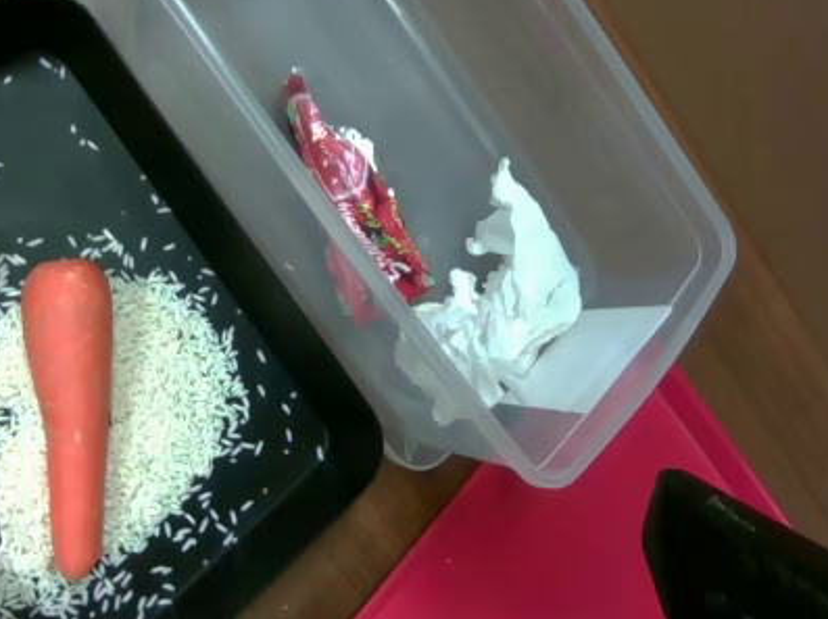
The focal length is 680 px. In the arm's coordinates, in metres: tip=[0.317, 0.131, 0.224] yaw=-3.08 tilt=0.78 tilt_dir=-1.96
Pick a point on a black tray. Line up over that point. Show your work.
Black tray: at (278, 338)
Going straight down, the gripper lands at: (115, 445)
Error right in the image ≈ 0.073 m
Error up in the image ≈ 0.052 m
Image right, in the arm's axes = (cos(yaw), sin(yaw)) = (cos(-3.08), sin(-3.08)) = (-0.998, -0.062)
Image up, in the arm's axes = (-sin(yaw), cos(yaw)) = (0.062, -0.998)
Move = error right × image right + error up × image up = 0.073 × (-0.998, -0.062) + 0.052 × (0.062, -0.998) = (-0.070, -0.056) m
Target = tip + move = (0.317, 0.131) + (-0.070, -0.056) = (0.247, 0.075) m
Distance to move = √((-0.070)² + (-0.056)²) = 0.090 m
Lined up before the move (within 0.02 m)? 0.090 ≥ 0.02, so no
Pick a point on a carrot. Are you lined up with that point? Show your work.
Carrot: at (67, 407)
Going straight down, the gripper lands at: (115, 445)
Error right in the image ≈ -0.023 m
Error up in the image ≈ 0.016 m
Image right, in the arm's axes = (cos(yaw), sin(yaw)) = (cos(-3.08), sin(-3.08)) = (-0.998, -0.062)
Image up, in the arm's axes = (-sin(yaw), cos(yaw)) = (0.062, -0.998)
Move = error right × image right + error up × image up = -0.023 × (-0.998, -0.062) + 0.016 × (0.062, -0.998) = (0.024, -0.015) m
Target = tip + move = (0.317, 0.131) + (0.024, -0.015) = (0.341, 0.116) m
Distance to move = √(0.024² + (-0.015)²) = 0.028 m
Lined up (within 0.02 m)? 0.028 ≥ 0.02, so no
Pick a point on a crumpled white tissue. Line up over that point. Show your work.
Crumpled white tissue: at (509, 284)
Going straight down, the gripper lands at: (115, 445)
Error right in the image ≈ 0.180 m
Error up in the image ≈ 0.079 m
Image right, in the arm's axes = (cos(yaw), sin(yaw)) = (cos(-3.08), sin(-3.08)) = (-0.998, -0.062)
Image up, in the arm's axes = (-sin(yaw), cos(yaw)) = (0.062, -0.998)
Move = error right × image right + error up × image up = 0.180 × (-0.998, -0.062) + 0.079 × (0.062, -0.998) = (-0.175, -0.090) m
Target = tip + move = (0.317, 0.131) + (-0.175, -0.090) = (0.142, 0.041) m
Distance to move = √((-0.175)² + (-0.090)²) = 0.197 m
Lined up before the move (within 0.02 m)? 0.197 ≥ 0.02, so no
